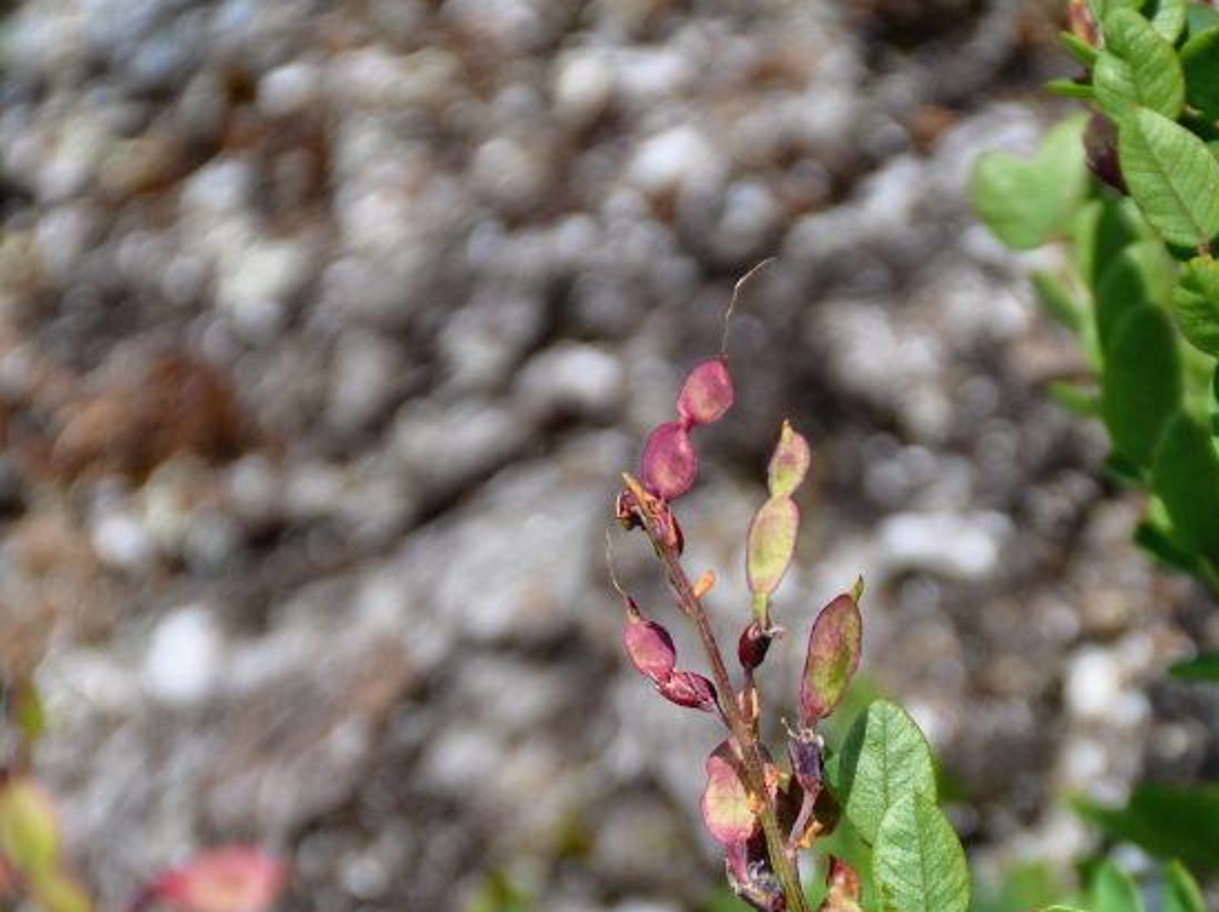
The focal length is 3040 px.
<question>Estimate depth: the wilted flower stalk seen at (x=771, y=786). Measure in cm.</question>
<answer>31.4 centimeters</answer>
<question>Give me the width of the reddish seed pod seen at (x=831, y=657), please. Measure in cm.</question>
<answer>0.5 centimeters</answer>
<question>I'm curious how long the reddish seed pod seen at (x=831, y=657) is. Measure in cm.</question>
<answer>1.5 centimeters</answer>
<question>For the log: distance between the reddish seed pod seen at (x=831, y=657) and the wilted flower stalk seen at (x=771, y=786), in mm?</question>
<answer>17 millimeters</answer>
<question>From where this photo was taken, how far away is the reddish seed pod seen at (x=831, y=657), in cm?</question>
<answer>32.1 centimeters</answer>
